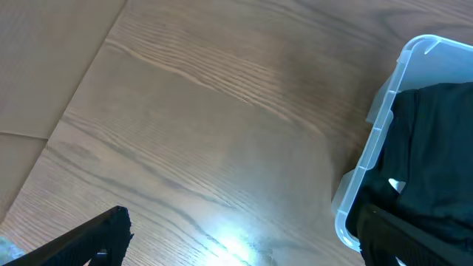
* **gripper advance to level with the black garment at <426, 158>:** 0.216 m
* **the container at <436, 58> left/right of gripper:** right
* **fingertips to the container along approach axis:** 0.262 m
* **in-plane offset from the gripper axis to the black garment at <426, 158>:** right 0.266 m, then down 0.108 m
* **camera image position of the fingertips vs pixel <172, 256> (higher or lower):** higher
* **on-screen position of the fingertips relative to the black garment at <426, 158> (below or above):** below
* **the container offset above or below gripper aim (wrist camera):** up 0.022 m
